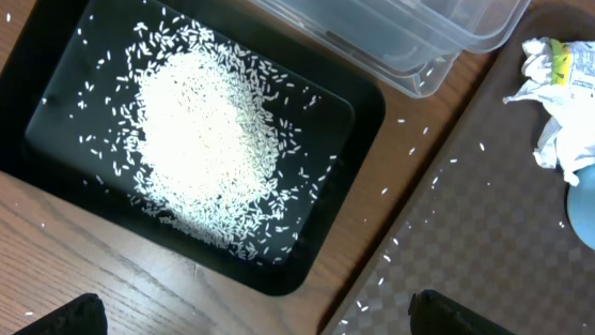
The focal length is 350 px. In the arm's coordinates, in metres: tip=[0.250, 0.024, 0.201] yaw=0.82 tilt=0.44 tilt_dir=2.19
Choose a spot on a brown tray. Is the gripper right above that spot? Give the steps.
Brown tray: at (482, 244)
Where the gripper would land: (231, 221)
Offset right in the picture ~ 0.232 m
Offset up in the picture ~ -0.023 m
Picture right, in the arm's axes = (cos(yaw), sin(yaw)) = (cos(0.82), sin(0.82)) = (0.682, 0.731)
Picture up, in the arm's axes = (-sin(yaw), cos(yaw)) = (-0.731, 0.682)
Move = offset right * picture right + offset up * picture up = 0.232 * (0.682, 0.731) + (-0.023) * (-0.731, 0.682) = (0.175, 0.154) m
New position = tip + move = (0.250, 0.024) + (0.175, 0.154) = (0.425, 0.178) m
Distance to move = sqrt(0.175**2 + 0.154**2) = 0.233 m
Lined up (within 0.02 m)? 0.233 >= 0.02, so no
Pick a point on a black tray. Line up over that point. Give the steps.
Black tray: at (26, 130)
Where the gripper would land: (231, 221)
Offset right in the picture ~ -0.171 m
Offset up in the picture ~ 0.077 m
Picture right, in the arm's axes = (cos(yaw), sin(yaw)) = (cos(0.82), sin(0.82)) = (0.682, 0.731)
Picture up, in the arm's axes = (-sin(yaw), cos(yaw)) = (-0.731, 0.682)
Move = offset right * picture right + offset up * picture up = -0.171 * (0.682, 0.731) + 0.077 * (-0.731, 0.682) = (-0.173, -0.072) m
New position = tip + move = (0.250, 0.024) + (-0.173, -0.072) = (0.077, -0.048) m
Distance to move = sqrt((-0.173)**2 + (-0.072)**2) = 0.187 m
Lined up before moving (within 0.02 m)? 0.187 >= 0.02, so no
